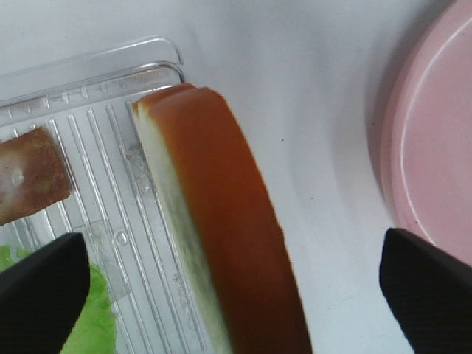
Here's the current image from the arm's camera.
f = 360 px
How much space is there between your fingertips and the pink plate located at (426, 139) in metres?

Approximately 0.146 m.

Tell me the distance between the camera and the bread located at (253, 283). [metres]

Approximately 0.078 m.

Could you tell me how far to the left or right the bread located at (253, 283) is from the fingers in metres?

Right: 0.004 m.

